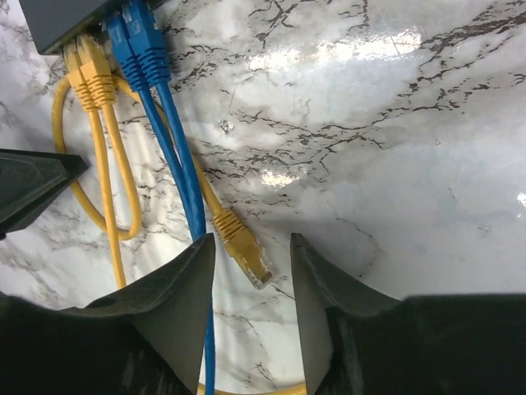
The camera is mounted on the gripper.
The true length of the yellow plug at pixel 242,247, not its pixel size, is 4.3 centimeters.
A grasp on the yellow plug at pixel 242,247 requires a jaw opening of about 1.5 centimeters.
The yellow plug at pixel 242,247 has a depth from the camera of 15.9 centimeters.
